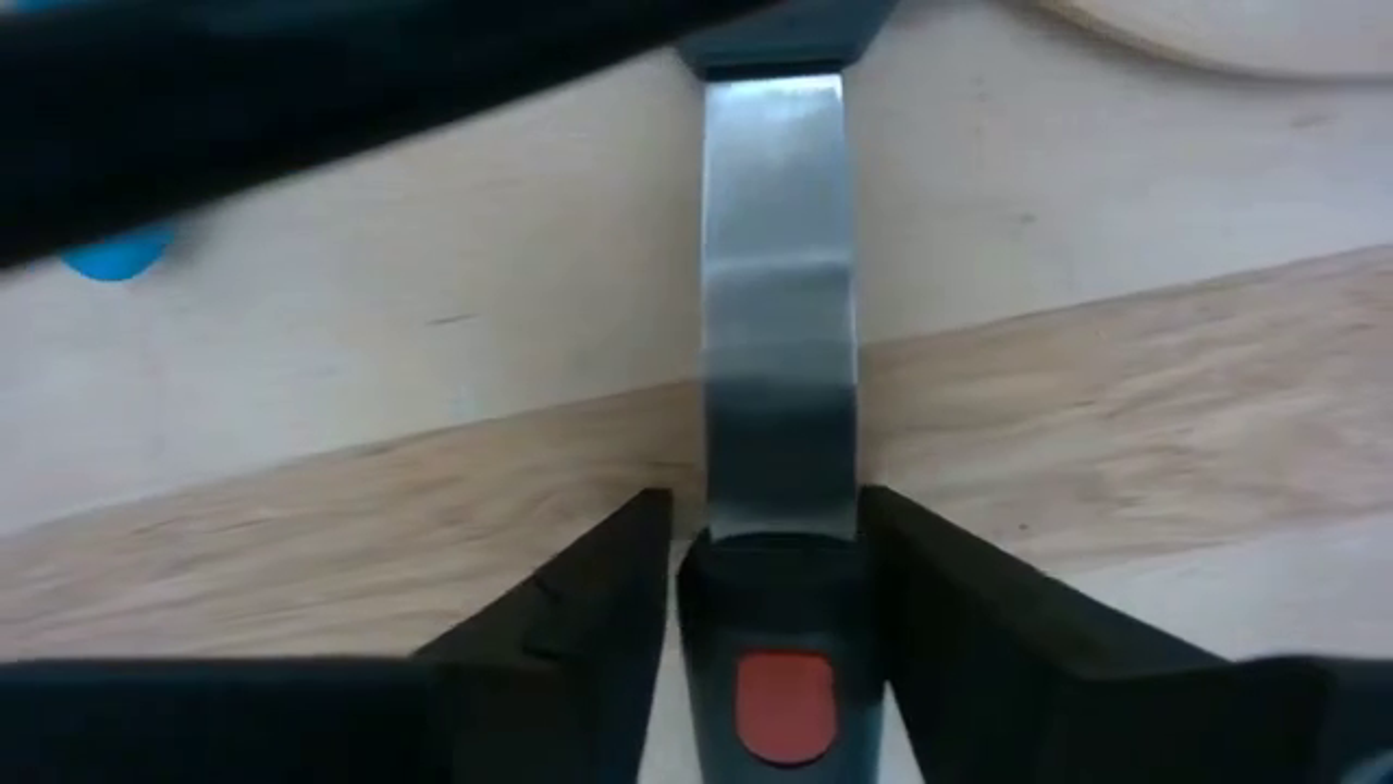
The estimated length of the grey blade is 0.05 m.
